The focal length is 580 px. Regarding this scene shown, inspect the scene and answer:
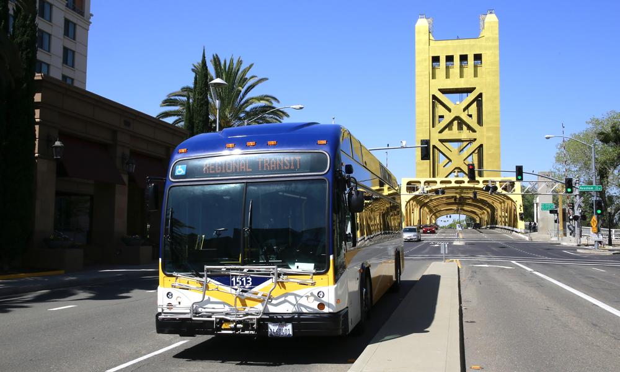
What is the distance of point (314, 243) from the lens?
7.56m

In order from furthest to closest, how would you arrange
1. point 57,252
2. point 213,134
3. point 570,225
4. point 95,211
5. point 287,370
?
point 570,225, point 95,211, point 57,252, point 213,134, point 287,370

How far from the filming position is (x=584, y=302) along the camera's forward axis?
45.1 feet

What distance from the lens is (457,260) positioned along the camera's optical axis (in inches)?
1211

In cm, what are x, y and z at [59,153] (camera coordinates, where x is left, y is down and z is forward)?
(916, -119, 2134)

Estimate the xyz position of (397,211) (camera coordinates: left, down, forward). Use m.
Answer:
(-2.53, 0.72, 16.84)

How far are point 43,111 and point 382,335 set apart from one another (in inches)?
708

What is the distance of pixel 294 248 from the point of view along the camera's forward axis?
758 centimetres

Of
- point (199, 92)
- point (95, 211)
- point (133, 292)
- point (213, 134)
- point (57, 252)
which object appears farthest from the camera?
point (199, 92)

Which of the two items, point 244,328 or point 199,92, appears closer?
point 244,328

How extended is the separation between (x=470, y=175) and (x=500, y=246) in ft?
30.7

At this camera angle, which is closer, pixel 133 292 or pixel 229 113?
pixel 133 292

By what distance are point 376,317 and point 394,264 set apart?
141 inches

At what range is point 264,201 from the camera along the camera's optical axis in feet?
25.6

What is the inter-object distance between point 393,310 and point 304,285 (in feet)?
18.0

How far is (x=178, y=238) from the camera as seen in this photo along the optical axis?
26.0 ft

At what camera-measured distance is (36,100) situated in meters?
21.6

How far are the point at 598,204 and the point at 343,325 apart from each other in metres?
40.0

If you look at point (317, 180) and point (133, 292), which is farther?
point (133, 292)

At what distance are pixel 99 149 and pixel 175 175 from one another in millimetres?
18922

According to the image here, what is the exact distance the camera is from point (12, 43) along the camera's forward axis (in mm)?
17984

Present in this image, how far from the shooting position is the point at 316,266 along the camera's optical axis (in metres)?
7.50

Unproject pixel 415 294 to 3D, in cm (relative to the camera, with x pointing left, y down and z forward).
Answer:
(-239, 246, 1323)
